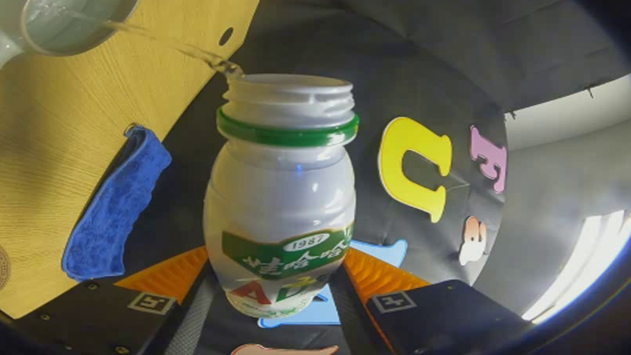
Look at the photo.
From where the picture was taken, the point at column 336, row 147 is about 8.1 cm away.
The point at column 289, row 162 is at a depth of 7.5 cm.
By my estimate, the bottle at column 280, row 196 is 7.8 cm from the camera.
The point at column 301, row 287 lies at roughly 10.9 cm from the camera.
By my estimate, the blue cloth at column 115, row 207 is 24.6 cm from the camera.
When the point at column 221, row 177 and the point at column 465, row 164 are compared by camera distance, the farther is the point at column 465, row 164.
The scene depth at the point at column 236, row 284 is 10.6 cm.
